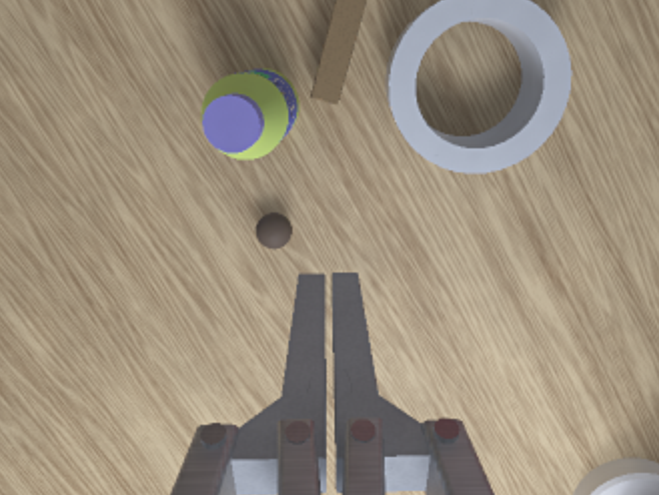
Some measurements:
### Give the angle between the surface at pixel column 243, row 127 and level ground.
Approximately 0 deg

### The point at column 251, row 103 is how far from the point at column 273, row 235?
Approximately 12.2 cm

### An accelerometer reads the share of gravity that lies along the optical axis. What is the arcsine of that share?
Approximately 70 deg

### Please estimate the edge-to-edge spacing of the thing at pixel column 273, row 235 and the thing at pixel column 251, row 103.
Approximately 5.0 cm

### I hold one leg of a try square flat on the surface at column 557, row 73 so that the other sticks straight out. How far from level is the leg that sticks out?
Approximately 90 deg

